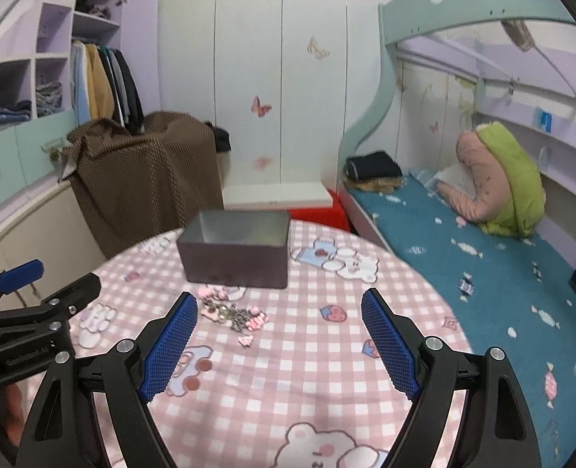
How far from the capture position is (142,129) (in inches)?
46.86

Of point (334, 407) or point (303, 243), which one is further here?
point (303, 243)

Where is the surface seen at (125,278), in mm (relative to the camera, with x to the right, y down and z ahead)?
(-255, 71, 323)

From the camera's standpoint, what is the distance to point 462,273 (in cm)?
74.2

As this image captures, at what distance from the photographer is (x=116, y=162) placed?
695 millimetres

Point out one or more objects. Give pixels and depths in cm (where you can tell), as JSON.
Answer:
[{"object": "round pink-checked table", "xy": [301, 385], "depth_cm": 20.2}, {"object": "folded pink-green quilt", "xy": [499, 174]}, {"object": "teal mattress", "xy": [460, 269], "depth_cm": 76.5}, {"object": "open grey metal box", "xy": [238, 248], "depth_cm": 28.7}]

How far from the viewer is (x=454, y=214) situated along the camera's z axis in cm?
115.3

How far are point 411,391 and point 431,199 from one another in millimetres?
1513

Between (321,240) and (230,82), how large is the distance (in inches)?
51.07

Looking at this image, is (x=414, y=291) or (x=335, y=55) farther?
(x=335, y=55)

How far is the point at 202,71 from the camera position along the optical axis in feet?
3.869

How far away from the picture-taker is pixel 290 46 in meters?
1.155

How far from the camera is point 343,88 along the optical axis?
1.315 m

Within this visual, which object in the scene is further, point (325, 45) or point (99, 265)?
point (325, 45)

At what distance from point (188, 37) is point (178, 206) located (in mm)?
1152

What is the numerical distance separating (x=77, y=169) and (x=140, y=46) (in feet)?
3.032

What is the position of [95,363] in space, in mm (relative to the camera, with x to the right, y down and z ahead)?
(-69, 47, 59)

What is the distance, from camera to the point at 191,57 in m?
1.118
